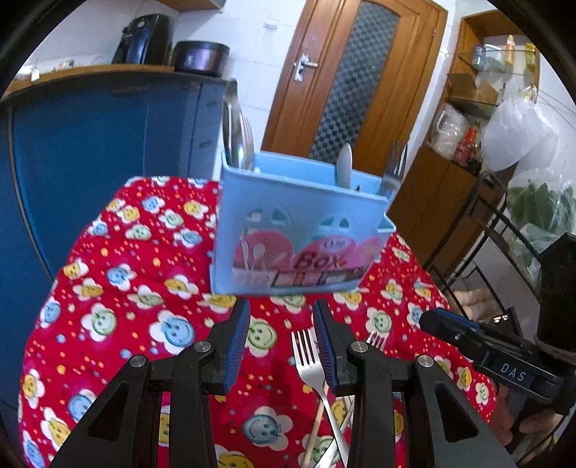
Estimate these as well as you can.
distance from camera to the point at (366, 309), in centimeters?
Approximately 24.7 cm
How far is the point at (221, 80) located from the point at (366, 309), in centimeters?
Approximately 121.6 cm
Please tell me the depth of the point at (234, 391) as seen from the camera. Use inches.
Approximately 5.9 in
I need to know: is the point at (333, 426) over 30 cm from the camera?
No
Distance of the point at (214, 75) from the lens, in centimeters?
Approximately 85.0 cm
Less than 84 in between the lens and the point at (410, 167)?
Yes
